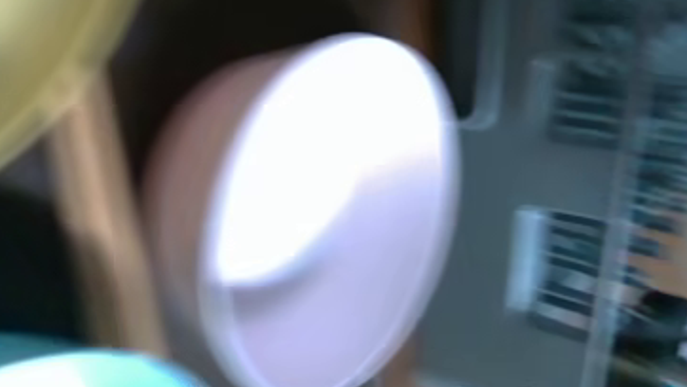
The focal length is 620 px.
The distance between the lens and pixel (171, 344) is 21 centimeters.
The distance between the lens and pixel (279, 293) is 24 centimeters.
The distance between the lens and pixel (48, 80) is 14 centimeters.
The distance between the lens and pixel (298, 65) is 16 centimeters.
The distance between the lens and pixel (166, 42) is 19 centimeters.
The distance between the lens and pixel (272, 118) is 22 centimeters.
